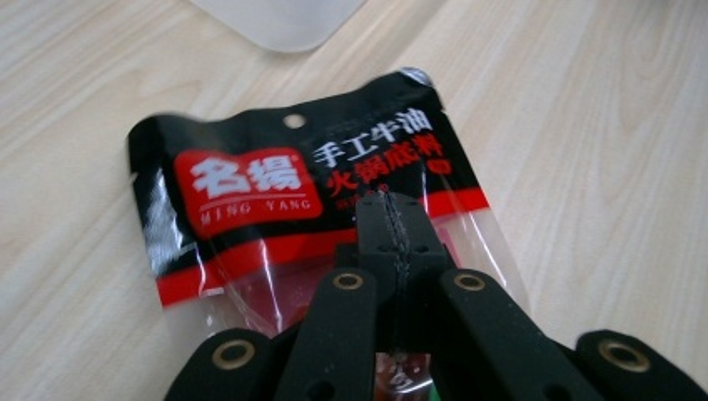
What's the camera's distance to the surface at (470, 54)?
About 0.170 m from the camera.
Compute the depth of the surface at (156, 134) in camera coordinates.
Estimated at 0.126 m.
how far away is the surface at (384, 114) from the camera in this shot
Its depth is about 0.135 m.
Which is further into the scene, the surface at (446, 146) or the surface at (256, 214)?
The more distant is the surface at (446, 146).
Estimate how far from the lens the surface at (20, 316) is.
About 0.108 m from the camera.
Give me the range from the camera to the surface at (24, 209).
It's roughly 0.119 m from the lens.
